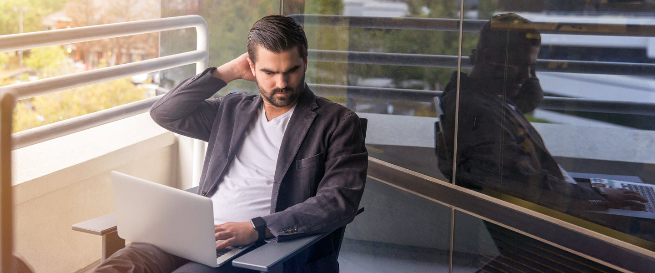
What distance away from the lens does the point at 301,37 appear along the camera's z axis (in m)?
1.90

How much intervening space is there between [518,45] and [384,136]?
0.85 metres

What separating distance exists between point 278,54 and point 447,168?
85 centimetres

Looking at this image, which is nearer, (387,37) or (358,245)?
(387,37)

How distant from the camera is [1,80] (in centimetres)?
1872

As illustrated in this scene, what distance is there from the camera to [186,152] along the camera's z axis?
309 centimetres

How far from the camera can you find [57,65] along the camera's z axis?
19734 millimetres

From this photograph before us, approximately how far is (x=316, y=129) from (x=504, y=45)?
0.75m

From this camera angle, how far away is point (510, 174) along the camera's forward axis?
182 centimetres

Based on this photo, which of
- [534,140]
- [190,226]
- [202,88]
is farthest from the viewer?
[202,88]

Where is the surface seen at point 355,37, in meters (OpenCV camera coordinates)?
(0.14, -0.49, 2.47)

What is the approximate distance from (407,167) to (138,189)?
1231 millimetres

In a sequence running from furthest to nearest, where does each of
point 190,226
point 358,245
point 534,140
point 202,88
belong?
1. point 358,245
2. point 202,88
3. point 534,140
4. point 190,226

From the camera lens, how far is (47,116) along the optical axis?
706 inches

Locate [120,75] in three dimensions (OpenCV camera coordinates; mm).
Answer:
(-930, -273, 2213)

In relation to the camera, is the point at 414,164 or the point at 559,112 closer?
the point at 559,112

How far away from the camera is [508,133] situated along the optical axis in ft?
5.95

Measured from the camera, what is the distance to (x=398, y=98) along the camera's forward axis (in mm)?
2248

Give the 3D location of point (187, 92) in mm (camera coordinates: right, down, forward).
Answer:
(-582, -184, 2051)

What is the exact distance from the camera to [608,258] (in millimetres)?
1555

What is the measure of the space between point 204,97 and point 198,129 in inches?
6.2

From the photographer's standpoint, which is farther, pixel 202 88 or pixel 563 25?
pixel 202 88

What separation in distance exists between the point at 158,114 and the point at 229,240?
0.77m
